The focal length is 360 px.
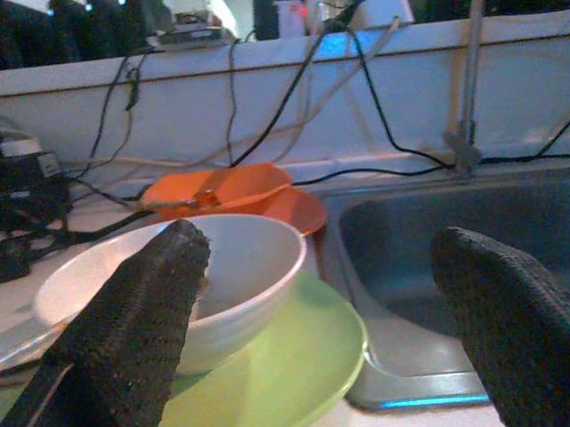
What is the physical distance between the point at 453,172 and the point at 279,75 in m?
0.321

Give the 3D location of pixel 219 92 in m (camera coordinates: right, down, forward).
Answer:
(-0.107, -0.189, 0.565)

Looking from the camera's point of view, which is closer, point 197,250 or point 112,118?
point 197,250

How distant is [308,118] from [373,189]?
0.155 m

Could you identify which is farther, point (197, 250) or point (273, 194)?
point (273, 194)

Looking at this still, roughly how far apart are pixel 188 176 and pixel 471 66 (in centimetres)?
43.8

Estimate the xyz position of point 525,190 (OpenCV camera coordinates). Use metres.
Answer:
(0.356, -0.032, 0.533)

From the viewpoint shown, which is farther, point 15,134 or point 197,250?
point 15,134

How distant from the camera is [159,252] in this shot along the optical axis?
7.9 centimetres

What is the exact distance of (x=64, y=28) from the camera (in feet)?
1.953

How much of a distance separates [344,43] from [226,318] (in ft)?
1.599

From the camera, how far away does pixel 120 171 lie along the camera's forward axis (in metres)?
0.610

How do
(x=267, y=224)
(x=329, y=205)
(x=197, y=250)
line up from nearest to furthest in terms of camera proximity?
(x=197, y=250), (x=267, y=224), (x=329, y=205)

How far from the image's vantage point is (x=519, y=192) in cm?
53.4

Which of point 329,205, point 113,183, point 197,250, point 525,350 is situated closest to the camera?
point 525,350

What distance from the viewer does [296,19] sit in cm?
57.7

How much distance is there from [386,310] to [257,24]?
0.514 m

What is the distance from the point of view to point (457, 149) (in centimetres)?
53.6

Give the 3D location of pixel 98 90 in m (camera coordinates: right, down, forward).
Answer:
(-0.303, -0.196, 0.573)

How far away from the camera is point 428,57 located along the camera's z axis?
1.807ft

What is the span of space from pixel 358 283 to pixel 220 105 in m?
0.382

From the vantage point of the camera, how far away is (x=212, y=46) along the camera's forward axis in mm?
530

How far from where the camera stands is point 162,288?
0.073 m
